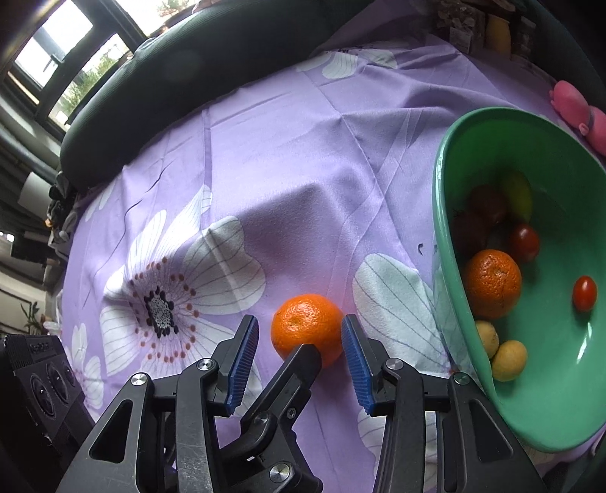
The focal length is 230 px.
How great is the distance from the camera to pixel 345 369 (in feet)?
0.441

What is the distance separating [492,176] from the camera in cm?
12.3

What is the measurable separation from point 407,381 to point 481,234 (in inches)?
4.70

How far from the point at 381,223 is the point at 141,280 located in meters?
0.222

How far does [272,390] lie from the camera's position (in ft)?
0.274

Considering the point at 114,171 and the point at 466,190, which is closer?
the point at 466,190

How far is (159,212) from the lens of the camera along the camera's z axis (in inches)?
9.59

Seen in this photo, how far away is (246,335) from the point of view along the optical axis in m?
0.099

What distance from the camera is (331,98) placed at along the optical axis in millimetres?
232

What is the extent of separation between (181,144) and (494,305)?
0.420 metres

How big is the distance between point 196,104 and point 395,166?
1.344ft

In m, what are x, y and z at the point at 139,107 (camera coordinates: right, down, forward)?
(-0.340, -0.319, 0.319)

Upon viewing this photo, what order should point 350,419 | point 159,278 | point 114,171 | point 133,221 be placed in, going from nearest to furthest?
point 350,419 → point 159,278 → point 133,221 → point 114,171

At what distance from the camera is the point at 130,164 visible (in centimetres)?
36.6

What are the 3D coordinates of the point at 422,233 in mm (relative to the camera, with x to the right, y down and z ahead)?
(87, -19, 152)

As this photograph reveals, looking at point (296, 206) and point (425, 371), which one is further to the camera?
point (296, 206)

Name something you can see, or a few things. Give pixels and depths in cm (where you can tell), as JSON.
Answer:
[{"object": "green bowl", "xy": [548, 360]}, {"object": "orange", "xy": [303, 326], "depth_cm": 12.4}, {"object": "purple flowered cloth", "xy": [283, 171], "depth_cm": 20.0}]

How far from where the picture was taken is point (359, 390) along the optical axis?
0.257ft
